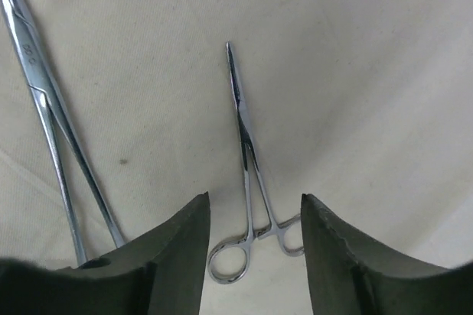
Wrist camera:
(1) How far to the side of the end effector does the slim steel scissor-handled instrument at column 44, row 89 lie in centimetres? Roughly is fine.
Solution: left: 7
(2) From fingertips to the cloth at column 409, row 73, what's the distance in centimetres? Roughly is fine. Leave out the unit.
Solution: 11
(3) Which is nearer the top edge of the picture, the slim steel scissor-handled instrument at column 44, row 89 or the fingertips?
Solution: the slim steel scissor-handled instrument at column 44, row 89
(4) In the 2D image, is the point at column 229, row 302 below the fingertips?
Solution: yes
